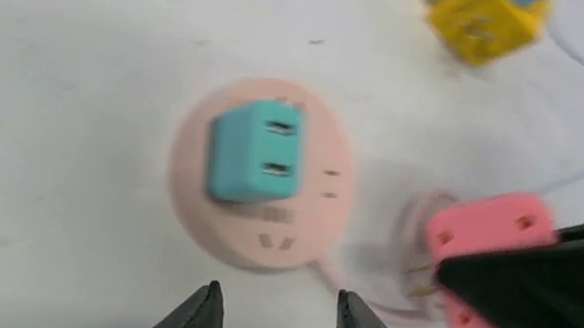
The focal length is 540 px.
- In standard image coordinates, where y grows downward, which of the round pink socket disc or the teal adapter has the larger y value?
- the round pink socket disc
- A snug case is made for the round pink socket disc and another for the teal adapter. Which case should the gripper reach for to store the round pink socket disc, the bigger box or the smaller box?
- the bigger box
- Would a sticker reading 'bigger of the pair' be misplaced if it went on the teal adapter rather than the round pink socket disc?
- yes
